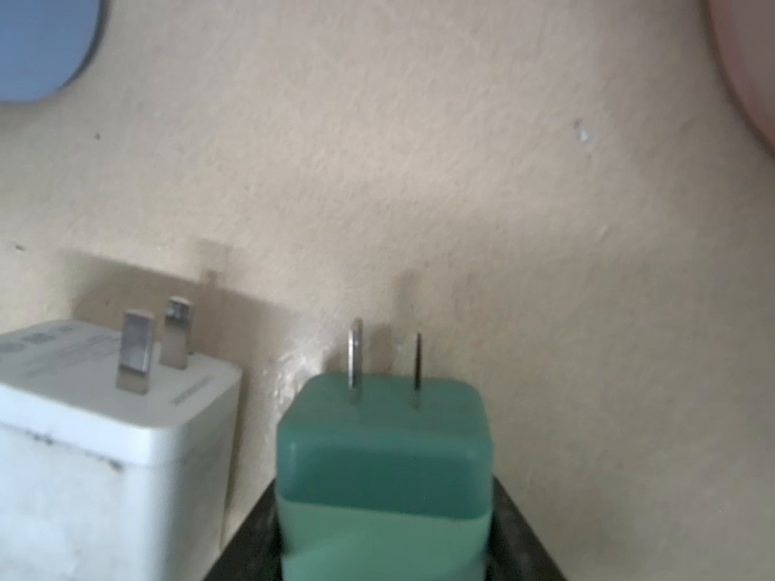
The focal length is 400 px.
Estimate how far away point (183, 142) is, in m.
0.093
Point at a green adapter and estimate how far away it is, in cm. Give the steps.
Pixel: (385, 444)
Edge pixels: (277, 478), (491, 478)
Size in the image = 491 − 277 = 214 px
Real size ≈ 3.9 cm
Distance from the camera = focal length × real size / size in the image = 400 × 3.9 / 214 = 7.3 cm
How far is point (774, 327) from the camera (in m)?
0.082
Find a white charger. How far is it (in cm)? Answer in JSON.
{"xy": [87, 439], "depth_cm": 7.4}
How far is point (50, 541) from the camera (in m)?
0.079
